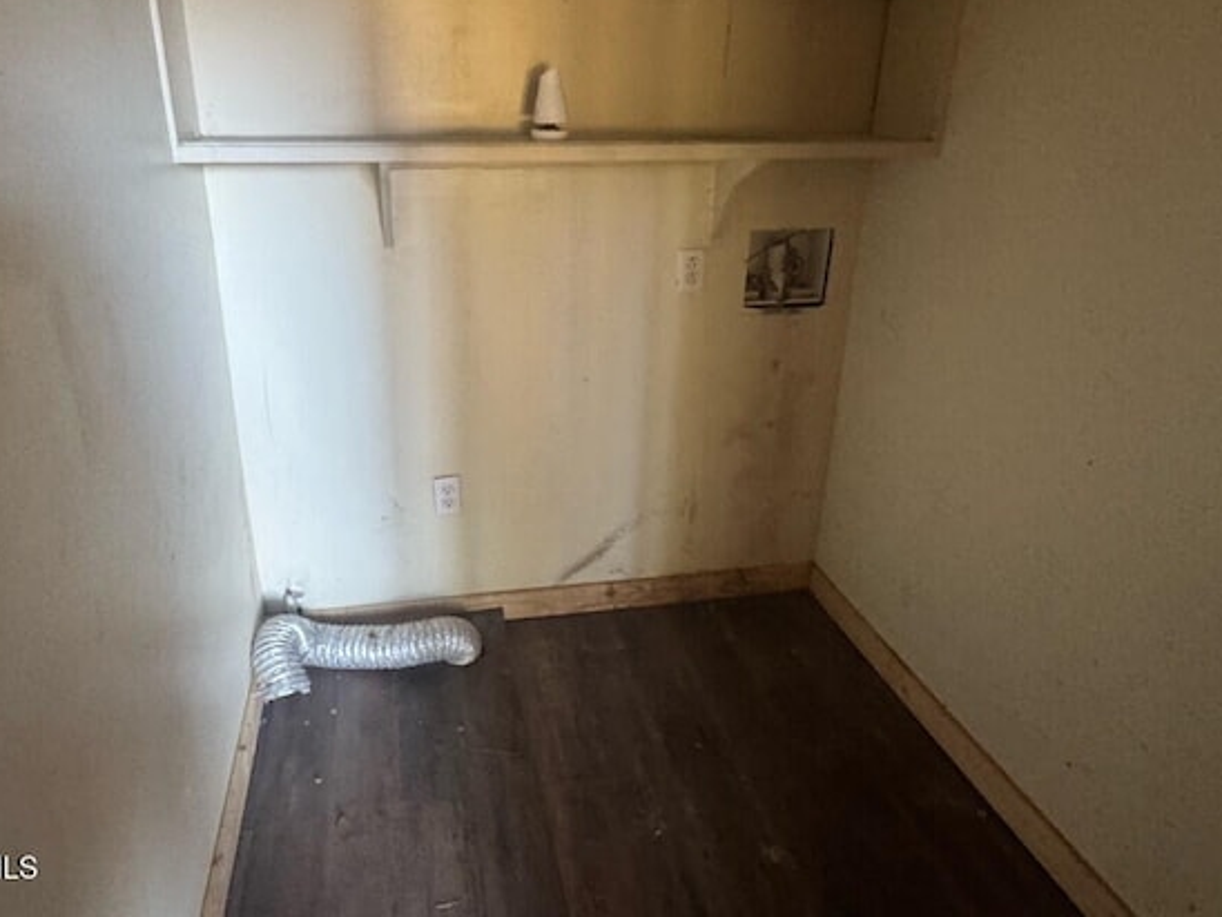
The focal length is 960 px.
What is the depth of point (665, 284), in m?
2.031
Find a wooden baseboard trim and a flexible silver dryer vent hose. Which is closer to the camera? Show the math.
Wooden baseboard trim: at (600, 596), depth ≈ 228.4 cm
Flexible silver dryer vent hose: at (353, 648), depth ≈ 204.0 cm
Compare the depths: 204.0 < 228.4
Closer: flexible silver dryer vent hose
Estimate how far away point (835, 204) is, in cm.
204.1
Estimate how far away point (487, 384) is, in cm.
204.6
